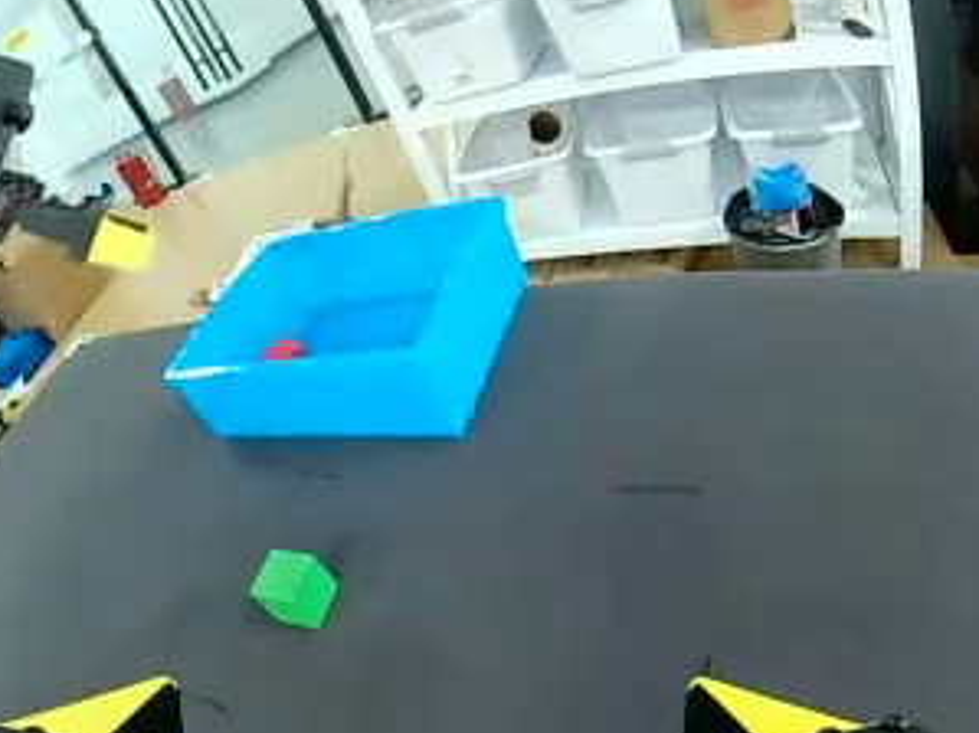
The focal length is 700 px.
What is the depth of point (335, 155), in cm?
316.6
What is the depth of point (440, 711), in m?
0.298
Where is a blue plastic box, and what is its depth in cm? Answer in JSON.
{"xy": [394, 305], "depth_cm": 54.4}
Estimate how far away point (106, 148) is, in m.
3.945
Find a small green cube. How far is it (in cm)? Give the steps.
Position in the image: (293, 584)
Opposite edges: (260, 571), (333, 607)
Size in pixels = sqrt((333 - 260)^2 + (607 - 571)^2) = 81 px
True size ≈ 4.4 cm
Depth = focal length * true size / size in pixels = 700 * 4.4 / 81 = 38.0 cm
